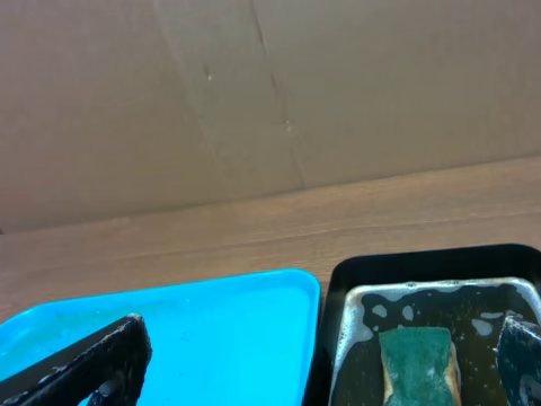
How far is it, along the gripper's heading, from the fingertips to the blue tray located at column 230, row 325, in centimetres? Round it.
Looks like 22 cm.
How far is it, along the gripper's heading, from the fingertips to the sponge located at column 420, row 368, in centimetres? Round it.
Looks like 11 cm.
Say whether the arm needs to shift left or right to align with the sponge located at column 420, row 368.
Going by the photo, right.
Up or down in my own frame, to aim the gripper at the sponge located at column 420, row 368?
To aim directly at the sponge located at column 420, row 368, the end effector must shift, in its own frame, down.
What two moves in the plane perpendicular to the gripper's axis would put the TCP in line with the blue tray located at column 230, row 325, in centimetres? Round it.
Go 10 cm to the left and 20 cm down.
